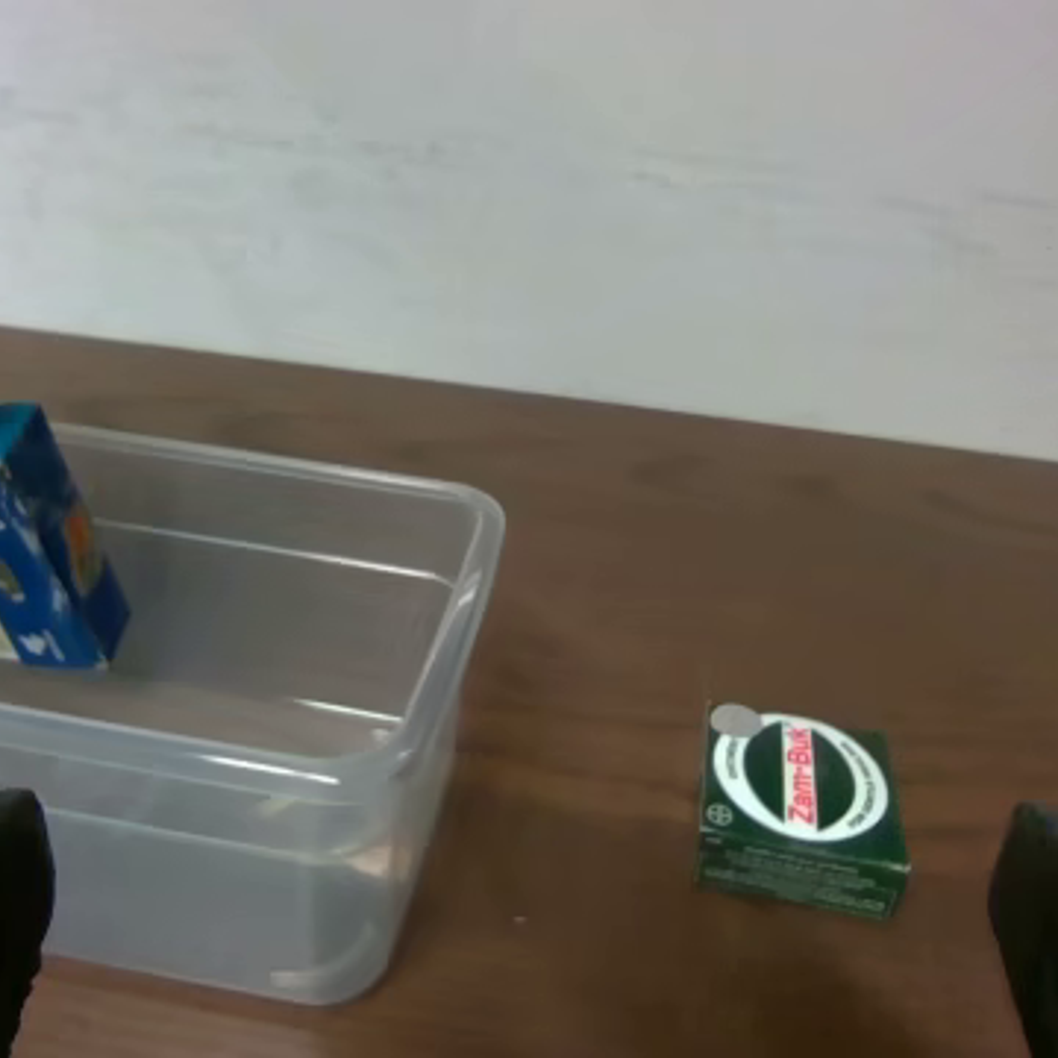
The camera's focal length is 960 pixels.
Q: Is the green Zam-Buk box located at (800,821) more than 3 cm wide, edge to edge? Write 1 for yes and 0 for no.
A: 1
